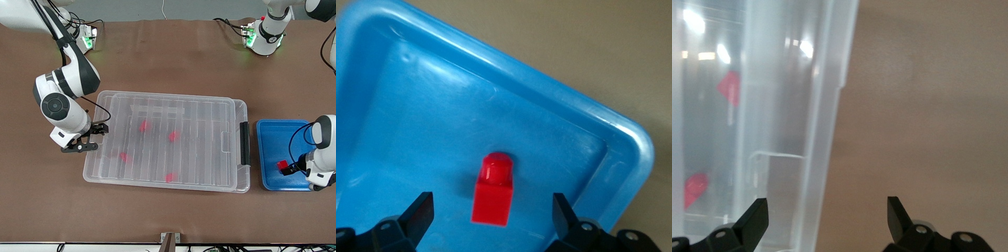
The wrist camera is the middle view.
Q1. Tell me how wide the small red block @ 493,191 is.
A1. approx. 3.1cm

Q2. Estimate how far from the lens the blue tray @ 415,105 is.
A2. approx. 18.1cm

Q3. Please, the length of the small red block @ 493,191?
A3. approx. 6.2cm

